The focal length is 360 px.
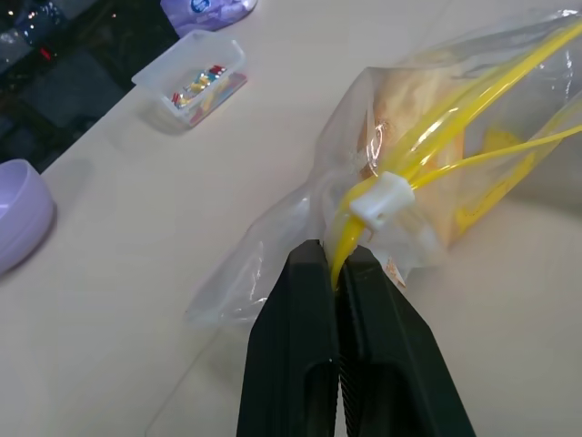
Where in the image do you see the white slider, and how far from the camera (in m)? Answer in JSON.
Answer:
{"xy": [381, 198], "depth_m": 0.075}

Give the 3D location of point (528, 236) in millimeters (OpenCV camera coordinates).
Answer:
(119, 7, 178)

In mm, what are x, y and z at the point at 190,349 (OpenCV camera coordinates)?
(-59, 75, 212)

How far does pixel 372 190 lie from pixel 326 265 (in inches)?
0.73

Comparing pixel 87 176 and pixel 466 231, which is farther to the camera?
pixel 87 176

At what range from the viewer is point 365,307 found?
0.066m

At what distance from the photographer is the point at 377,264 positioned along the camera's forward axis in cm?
7.4

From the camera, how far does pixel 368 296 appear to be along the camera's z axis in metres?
0.068

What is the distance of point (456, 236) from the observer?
18.8 cm

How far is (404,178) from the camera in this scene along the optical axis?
0.249 ft

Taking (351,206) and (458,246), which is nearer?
(351,206)

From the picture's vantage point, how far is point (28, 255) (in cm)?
34.8

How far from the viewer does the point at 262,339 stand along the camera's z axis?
66 millimetres

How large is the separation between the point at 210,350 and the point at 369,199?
0.164 m

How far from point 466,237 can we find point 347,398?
148mm

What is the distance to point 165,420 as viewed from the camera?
0.631ft

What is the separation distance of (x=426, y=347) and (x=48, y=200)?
394 millimetres

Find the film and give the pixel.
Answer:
(415, 110)

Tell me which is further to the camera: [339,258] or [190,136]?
[190,136]
